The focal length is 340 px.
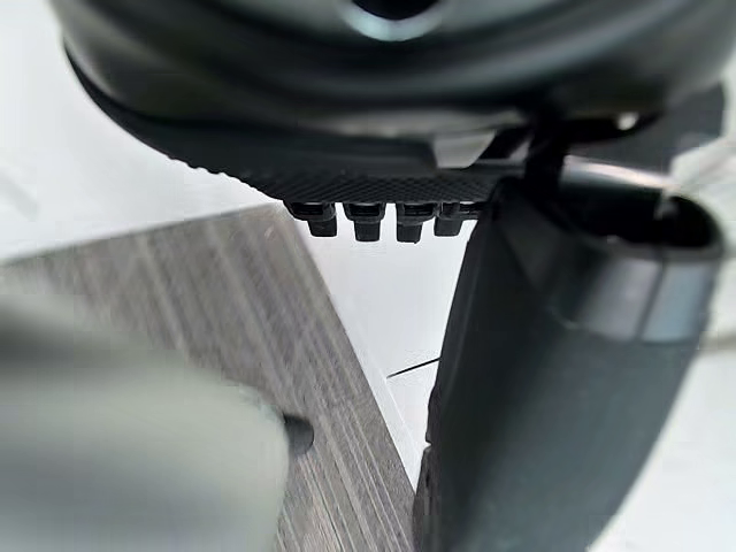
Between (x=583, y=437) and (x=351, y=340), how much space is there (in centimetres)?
64.4

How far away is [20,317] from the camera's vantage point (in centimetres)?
11.8

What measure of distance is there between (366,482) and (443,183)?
66.0 cm

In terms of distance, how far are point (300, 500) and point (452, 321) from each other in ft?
2.100

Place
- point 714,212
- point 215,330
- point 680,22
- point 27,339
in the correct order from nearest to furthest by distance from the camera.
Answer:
point 680,22 → point 27,339 → point 714,212 → point 215,330

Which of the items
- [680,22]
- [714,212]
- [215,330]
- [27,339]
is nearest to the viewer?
[680,22]

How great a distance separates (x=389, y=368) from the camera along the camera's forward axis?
551 mm

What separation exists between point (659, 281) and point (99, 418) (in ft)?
0.372

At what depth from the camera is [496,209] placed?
5.0 cm

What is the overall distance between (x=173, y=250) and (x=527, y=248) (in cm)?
72.0

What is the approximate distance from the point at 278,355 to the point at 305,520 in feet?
0.906

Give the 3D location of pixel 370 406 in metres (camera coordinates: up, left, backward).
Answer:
(-0.220, 0.024, -0.655)

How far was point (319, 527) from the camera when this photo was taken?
1.884 ft

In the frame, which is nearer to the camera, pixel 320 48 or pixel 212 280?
pixel 320 48

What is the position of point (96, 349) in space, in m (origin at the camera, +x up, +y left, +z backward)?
(-0.016, 0.080, -0.096)

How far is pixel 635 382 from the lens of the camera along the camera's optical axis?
0.145 feet

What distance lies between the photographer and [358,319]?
60.5cm

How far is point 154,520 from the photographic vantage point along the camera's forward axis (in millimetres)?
81

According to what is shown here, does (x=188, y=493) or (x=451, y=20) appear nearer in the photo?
(x=451, y=20)

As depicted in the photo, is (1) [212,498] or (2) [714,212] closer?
(1) [212,498]

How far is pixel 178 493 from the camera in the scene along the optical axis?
0.297ft

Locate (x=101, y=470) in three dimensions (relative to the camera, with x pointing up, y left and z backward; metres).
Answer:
(-0.040, 0.063, -0.076)

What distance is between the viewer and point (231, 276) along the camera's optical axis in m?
0.653
